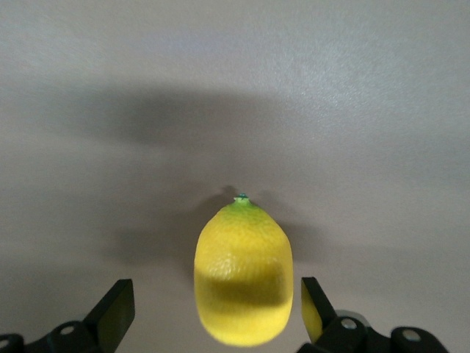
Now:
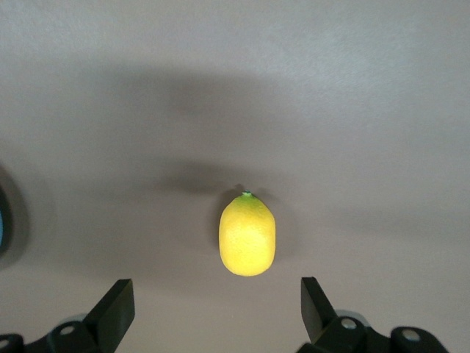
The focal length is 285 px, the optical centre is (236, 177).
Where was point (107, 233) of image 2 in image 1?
[20, 269]
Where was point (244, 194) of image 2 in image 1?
[236, 201]
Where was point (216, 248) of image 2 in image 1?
[192, 289]
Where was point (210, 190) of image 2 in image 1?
[179, 196]
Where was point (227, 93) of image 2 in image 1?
[202, 30]
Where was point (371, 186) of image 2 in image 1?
[442, 184]
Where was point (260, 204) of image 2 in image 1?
[262, 218]
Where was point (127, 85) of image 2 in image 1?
[32, 19]
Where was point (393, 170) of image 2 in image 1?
out of view
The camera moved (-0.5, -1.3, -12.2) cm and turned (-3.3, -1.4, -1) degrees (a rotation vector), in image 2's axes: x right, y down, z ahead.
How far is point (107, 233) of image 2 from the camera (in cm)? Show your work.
Same point in image 1: (20, 269)
Lens distortion: small
With the camera's turn undone = (20, 269) rotated by (3.3, 1.4, 1) degrees = (33, 246)
Disparity in x = 33 - 107 = -74 px
Pixels from centre = 33 - 236 = -203 px
Depth = (focal length × move right - pixels from centre × move ahead) / disparity = (285 × (-0.5) - (-203) × (-12.2)) / (-74) = (-142.5 - 2476.6) / (-74) = -2619.1 / (-74) = 35.4 cm
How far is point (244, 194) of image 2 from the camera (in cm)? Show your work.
Same point in image 1: (236, 201)
Lens distortion: small
With the camera's turn undone = (236, 201) rotated by (3.3, 1.4, 1) degrees = (243, 185)
Disparity in y = 185 - 194 = -9 px, too small to triangulate
Estimated depth ≈ 29.6 cm
